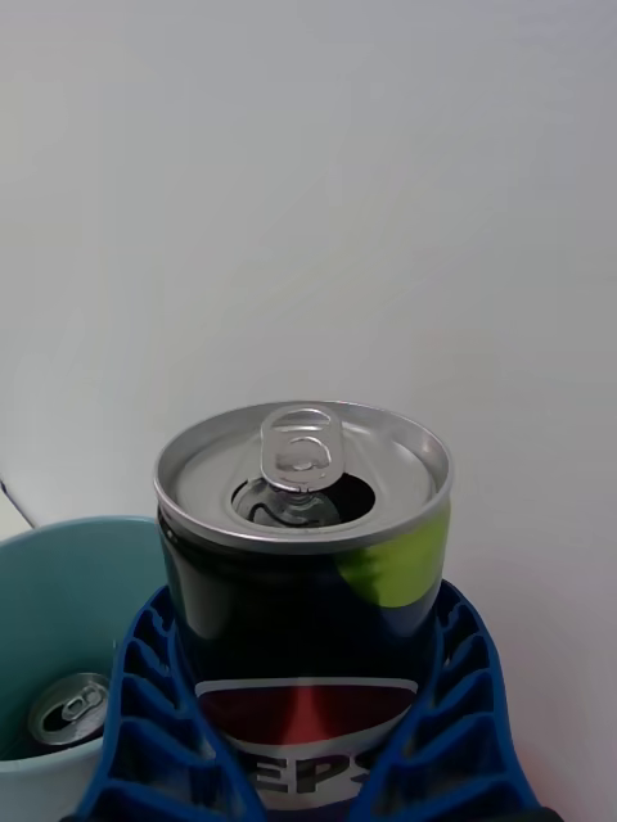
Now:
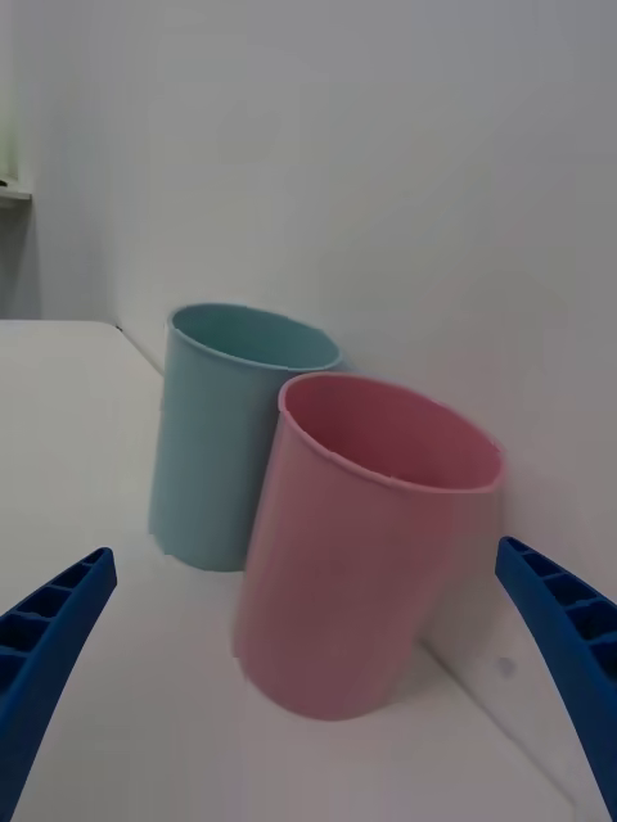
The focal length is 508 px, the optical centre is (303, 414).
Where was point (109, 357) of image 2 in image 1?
out of view
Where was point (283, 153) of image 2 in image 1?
[93, 257]
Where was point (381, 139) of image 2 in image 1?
[208, 218]
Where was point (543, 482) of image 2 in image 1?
out of view
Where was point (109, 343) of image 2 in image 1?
out of view
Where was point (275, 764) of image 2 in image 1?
out of view
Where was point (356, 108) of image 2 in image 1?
[162, 174]
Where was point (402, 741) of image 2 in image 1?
out of view
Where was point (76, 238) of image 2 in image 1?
out of view
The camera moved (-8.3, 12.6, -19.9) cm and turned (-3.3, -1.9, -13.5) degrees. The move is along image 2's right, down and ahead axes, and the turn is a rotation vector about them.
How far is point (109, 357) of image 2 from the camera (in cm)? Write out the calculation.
Match in image 1: out of view, so can't triangulate
Depth by eye ≈ 89.4 cm
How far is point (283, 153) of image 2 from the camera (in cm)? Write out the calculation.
Match in image 1: (93, 257)
Lens distortion: small
With the camera's turn undone = (93, 257) rotated by (3.3, 1.9, 13.5) degrees = (154, 183)
Disparity in x = 154 - 283 = -129 px
Pixels from centre = 154 - 303 = -149 px
Depth = (focal length * move right - pixels from centre * move ahead) / disparity = (508 * (-8.3) - (-149) * (-19.9)) / (-129) = (-4216.4 - 2965.1) / (-129) = -7181.5 / (-129) = 55.7 cm
